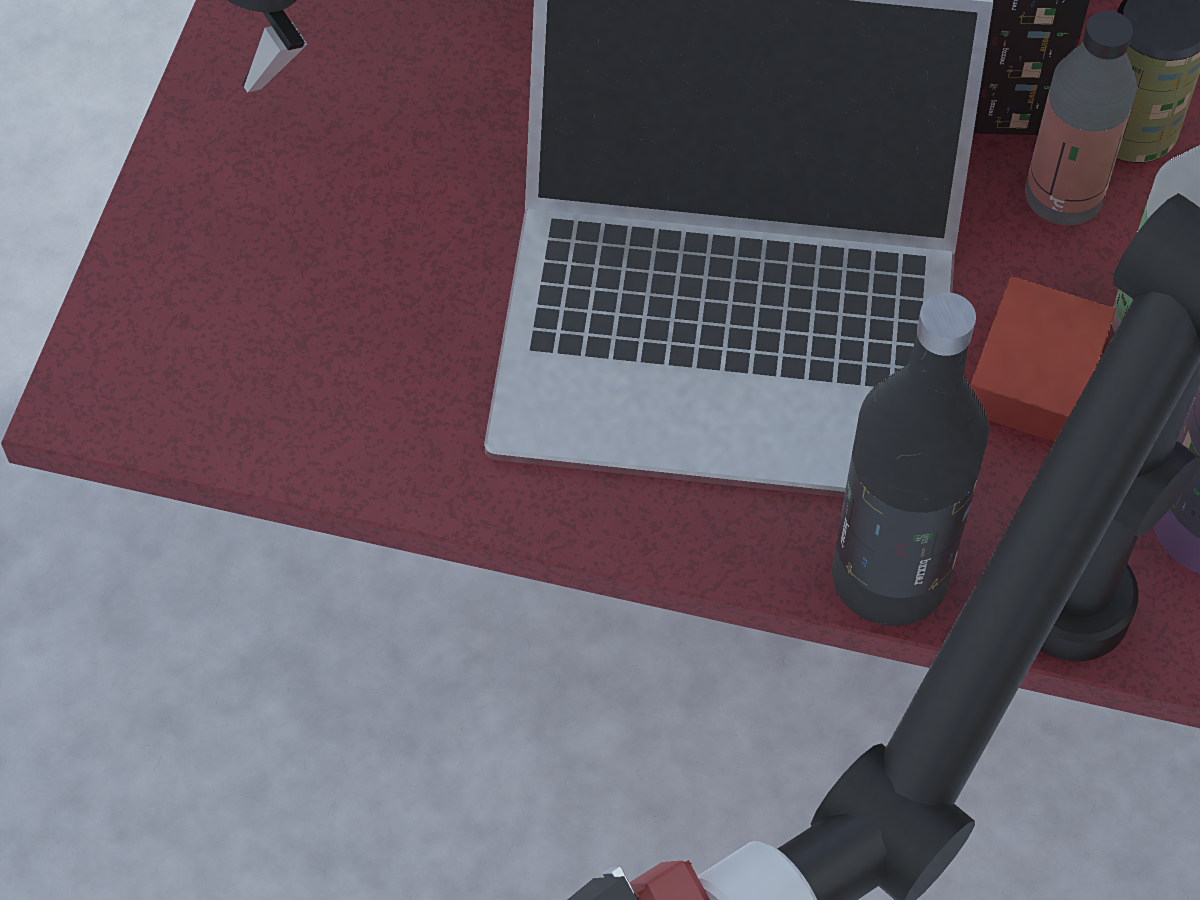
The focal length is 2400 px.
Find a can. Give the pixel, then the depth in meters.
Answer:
(1160, 74), 1.633 meters

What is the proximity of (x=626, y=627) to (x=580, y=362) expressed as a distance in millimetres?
904

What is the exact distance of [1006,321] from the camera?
63.40 inches

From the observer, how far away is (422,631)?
8.170 ft

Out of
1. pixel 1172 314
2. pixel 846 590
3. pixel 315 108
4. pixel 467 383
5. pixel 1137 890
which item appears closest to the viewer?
pixel 1172 314

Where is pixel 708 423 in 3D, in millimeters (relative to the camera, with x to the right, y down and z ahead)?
(72, -18, 1598)

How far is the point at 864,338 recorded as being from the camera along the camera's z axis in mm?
1632

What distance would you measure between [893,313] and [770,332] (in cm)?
8.6

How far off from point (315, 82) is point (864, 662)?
3.243 ft

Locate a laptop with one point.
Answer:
[730,229]

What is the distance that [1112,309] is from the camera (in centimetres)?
161.5

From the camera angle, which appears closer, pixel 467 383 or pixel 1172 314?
pixel 1172 314

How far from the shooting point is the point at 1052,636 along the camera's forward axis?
4.916 feet

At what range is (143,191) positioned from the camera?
1.711m

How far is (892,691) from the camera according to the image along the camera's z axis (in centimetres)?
245.5

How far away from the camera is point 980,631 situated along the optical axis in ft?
3.980

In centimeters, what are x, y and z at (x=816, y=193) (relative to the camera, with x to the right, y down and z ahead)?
(15.0, -17.7, 165.7)

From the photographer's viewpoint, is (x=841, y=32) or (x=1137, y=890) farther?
(x=1137, y=890)

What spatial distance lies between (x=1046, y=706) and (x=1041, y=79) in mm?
938
